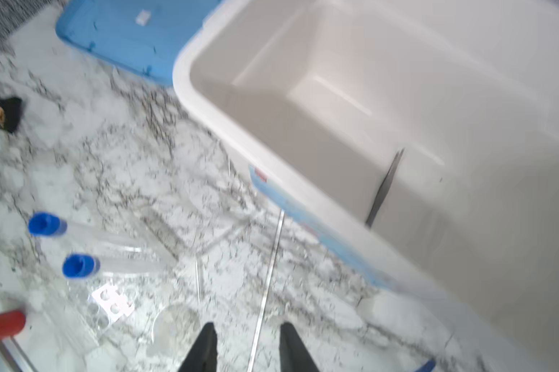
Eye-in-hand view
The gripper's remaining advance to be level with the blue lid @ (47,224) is 3.3 inches.
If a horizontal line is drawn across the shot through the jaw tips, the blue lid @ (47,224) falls above it.
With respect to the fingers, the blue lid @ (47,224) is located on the left.
